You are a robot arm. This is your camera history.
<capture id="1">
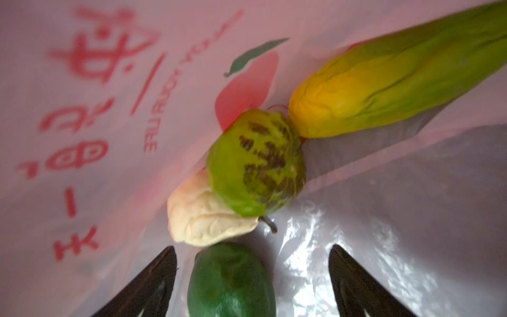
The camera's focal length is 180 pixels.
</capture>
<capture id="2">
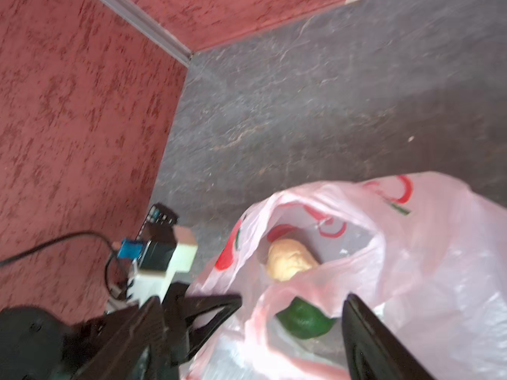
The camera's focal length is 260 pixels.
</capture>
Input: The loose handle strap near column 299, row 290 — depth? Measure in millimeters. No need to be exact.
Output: 184 millimeters.
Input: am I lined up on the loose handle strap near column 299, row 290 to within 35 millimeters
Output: No.
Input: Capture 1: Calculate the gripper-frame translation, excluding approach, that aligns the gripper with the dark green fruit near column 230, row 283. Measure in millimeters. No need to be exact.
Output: Left by 14 millimeters; down by 52 millimeters.
